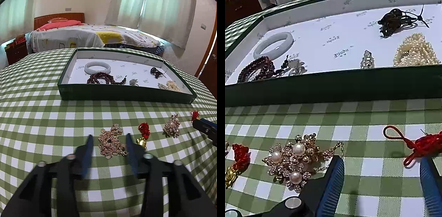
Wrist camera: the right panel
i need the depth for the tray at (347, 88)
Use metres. 0.182 meters
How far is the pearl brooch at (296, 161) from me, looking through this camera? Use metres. 0.155 meters
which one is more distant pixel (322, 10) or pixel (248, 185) pixel (322, 10)
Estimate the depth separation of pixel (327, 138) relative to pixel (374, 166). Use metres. 0.031 meters
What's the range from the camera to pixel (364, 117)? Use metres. 0.178 meters
